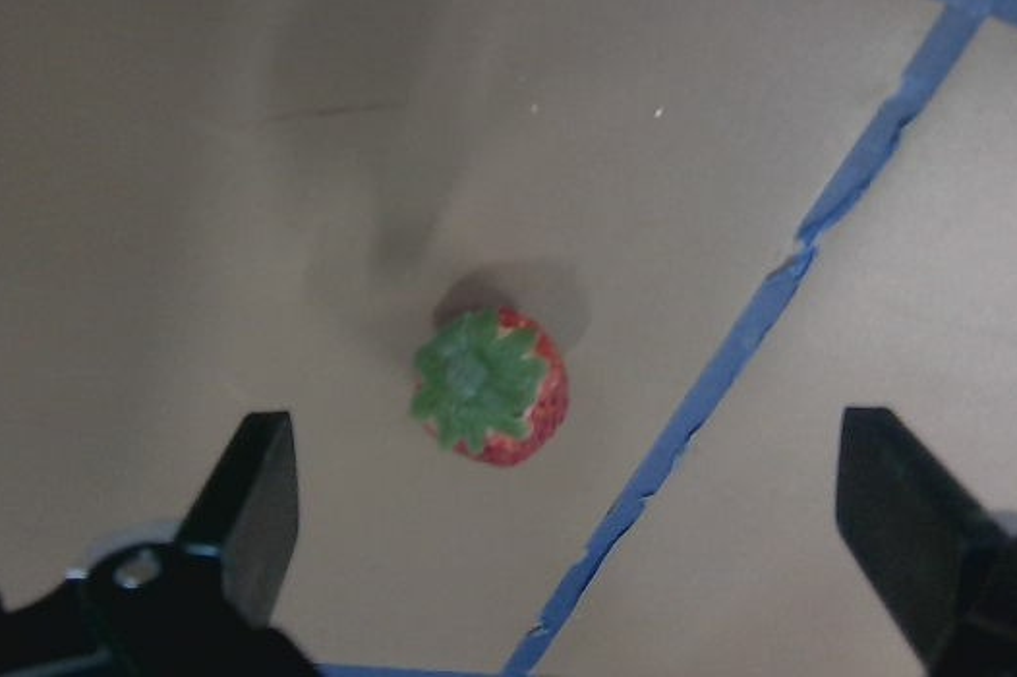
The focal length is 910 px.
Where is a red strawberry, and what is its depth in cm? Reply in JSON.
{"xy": [493, 385], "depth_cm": 17.3}
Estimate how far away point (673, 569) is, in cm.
26.2
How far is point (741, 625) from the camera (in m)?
0.286
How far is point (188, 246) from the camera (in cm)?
17.4
